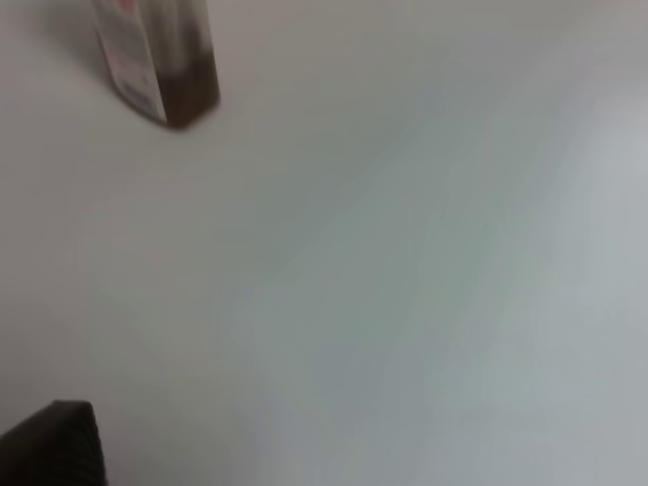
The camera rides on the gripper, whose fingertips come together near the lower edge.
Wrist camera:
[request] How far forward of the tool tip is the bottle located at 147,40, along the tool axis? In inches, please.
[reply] 13 in along the approach axis.
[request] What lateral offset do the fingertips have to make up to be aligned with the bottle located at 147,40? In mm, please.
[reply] Should be 143 mm left.
